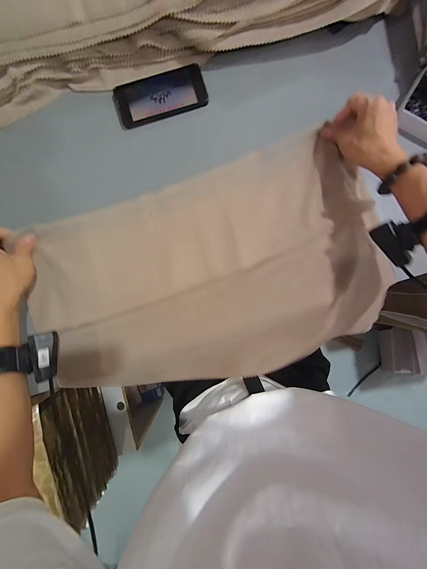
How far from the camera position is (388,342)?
0.973m

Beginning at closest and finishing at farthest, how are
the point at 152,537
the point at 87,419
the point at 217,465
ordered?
the point at 152,537 → the point at 217,465 → the point at 87,419

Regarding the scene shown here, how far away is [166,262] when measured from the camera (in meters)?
0.380

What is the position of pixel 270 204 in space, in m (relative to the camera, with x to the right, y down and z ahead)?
(0.101, -0.143, 0.372)

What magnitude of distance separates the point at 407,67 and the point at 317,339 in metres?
0.536

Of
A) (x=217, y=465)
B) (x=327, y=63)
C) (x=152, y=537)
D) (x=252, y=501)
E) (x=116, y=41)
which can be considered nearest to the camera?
(x=152, y=537)

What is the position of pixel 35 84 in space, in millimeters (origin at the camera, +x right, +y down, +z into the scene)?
(-319, -359, 373)

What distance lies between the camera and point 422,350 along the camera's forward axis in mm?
842

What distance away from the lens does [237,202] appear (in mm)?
371

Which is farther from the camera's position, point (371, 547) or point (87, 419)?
point (87, 419)

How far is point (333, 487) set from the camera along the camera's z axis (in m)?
0.216

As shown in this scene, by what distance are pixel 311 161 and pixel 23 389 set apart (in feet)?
1.894

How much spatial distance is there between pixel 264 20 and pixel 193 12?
0.398 ft

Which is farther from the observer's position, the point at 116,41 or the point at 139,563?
the point at 116,41

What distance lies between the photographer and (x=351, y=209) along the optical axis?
37.4cm

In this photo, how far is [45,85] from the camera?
1.241 feet

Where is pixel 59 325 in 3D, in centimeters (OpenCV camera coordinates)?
(-27.0, 7.1, 36.5)

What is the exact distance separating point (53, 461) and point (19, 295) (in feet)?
1.551

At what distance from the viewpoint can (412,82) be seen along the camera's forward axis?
38.4 centimetres

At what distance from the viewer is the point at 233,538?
0.197 m

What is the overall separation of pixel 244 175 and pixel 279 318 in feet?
0.894

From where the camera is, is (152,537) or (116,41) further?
(116,41)

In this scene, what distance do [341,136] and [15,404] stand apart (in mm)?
609
